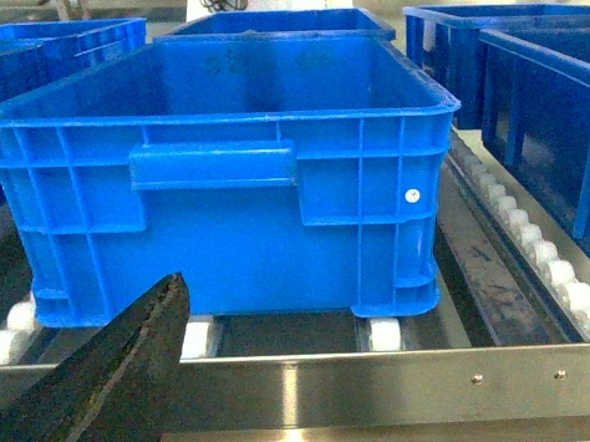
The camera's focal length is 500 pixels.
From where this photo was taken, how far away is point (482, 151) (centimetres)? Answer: 72.8
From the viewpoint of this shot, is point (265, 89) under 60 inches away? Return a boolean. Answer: true
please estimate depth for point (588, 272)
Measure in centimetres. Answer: 45.7
